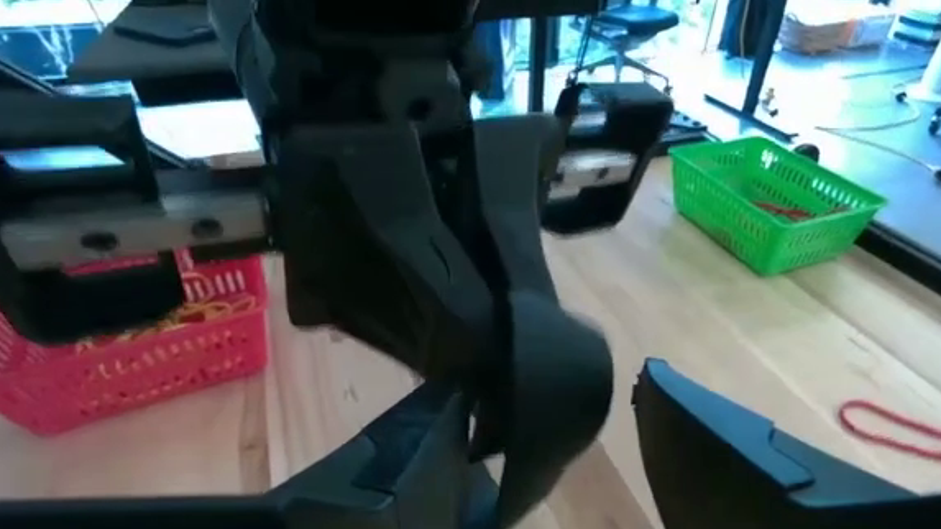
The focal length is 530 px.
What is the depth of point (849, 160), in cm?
265.4
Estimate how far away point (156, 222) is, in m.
0.118
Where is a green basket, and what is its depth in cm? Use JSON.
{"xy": [741, 174], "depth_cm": 53.7}
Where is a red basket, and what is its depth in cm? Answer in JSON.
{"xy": [56, 388], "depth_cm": 28.0}
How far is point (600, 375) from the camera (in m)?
0.107
